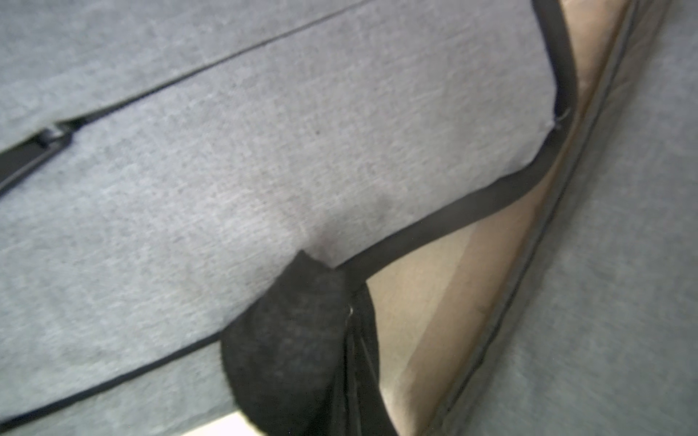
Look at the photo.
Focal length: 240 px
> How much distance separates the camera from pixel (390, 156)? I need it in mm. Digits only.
87
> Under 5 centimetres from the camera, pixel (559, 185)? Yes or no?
No
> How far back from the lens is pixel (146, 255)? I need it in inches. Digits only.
3.2
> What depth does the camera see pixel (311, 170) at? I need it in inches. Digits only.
3.3
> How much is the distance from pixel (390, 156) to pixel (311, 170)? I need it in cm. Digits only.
2.8
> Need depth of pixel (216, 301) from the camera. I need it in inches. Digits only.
3.2
